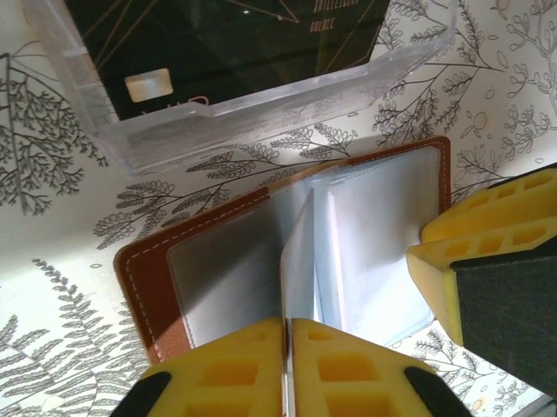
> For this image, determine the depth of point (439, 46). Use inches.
6.0 inches
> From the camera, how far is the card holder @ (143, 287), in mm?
122 millimetres
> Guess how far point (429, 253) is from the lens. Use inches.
5.3 inches
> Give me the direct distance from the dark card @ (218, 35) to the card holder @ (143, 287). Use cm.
8.8 centimetres
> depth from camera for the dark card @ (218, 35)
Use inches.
3.3 inches
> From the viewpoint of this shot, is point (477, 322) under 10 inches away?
Yes
